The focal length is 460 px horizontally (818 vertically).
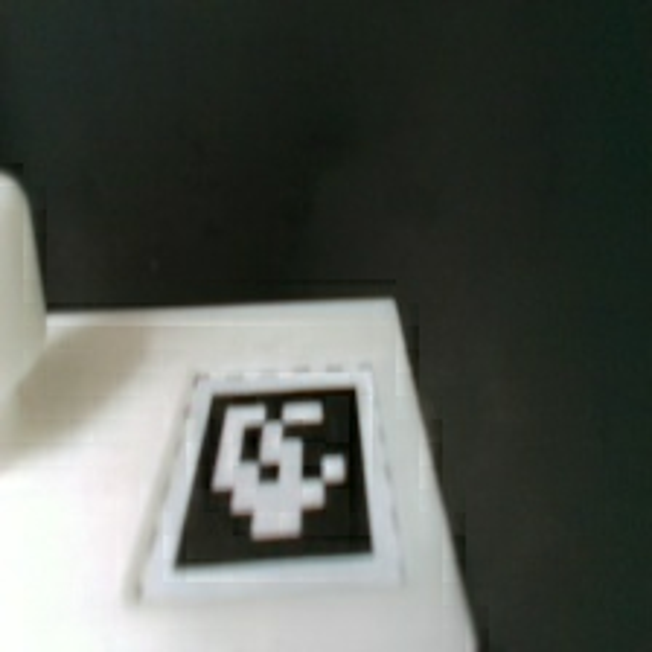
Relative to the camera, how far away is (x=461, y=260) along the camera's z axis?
0.131m

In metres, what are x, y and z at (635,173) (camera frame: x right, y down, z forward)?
(0.084, -0.023, 0.127)

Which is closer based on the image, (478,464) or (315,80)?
(315,80)

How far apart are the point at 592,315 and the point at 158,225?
0.125 metres

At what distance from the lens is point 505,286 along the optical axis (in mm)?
133

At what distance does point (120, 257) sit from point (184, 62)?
0.118 feet

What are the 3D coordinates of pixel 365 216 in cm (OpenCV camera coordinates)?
(1.0, -1.6, 12.7)

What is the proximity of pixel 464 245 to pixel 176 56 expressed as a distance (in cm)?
8.2

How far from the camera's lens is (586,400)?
14.2cm

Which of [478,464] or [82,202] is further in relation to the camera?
[478,464]

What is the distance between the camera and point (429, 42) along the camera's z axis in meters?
0.117

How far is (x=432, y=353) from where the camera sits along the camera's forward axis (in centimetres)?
13.7

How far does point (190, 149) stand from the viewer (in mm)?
122

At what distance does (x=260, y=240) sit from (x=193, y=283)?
0.020 metres

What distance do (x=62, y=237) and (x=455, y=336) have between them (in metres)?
0.112

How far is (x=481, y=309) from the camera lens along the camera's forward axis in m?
0.134

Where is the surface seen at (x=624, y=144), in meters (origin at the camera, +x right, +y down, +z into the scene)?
(0.079, -0.027, 0.125)

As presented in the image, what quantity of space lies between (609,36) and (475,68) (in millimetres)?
34

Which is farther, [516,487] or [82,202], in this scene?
[516,487]

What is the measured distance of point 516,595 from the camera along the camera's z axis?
15.9cm

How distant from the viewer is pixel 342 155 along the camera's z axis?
12.3 centimetres
